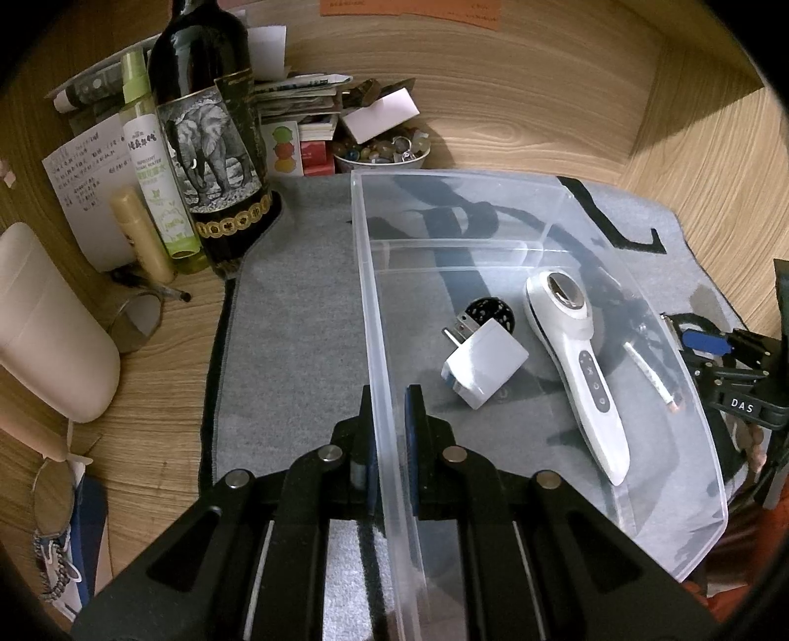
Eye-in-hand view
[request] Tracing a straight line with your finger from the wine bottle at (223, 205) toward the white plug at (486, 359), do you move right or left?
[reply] right
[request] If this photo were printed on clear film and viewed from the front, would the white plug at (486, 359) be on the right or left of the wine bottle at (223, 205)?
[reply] right
